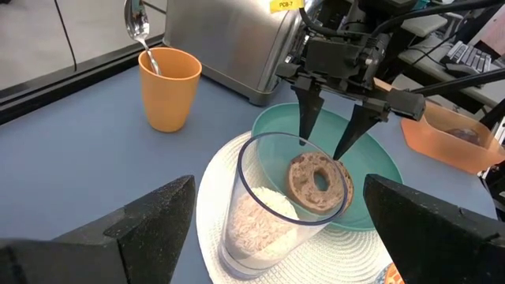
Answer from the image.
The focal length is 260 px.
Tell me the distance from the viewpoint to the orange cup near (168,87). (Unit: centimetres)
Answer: Estimated at 32.2 cm.
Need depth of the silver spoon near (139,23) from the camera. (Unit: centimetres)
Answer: It's roughly 31.3 cm from the lens.
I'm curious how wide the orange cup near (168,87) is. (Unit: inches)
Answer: Roughly 2.9 in.
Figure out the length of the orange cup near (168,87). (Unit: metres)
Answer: It measures roughly 0.121 m.
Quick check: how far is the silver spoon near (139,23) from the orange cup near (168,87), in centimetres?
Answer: Approximately 8.5 cm.
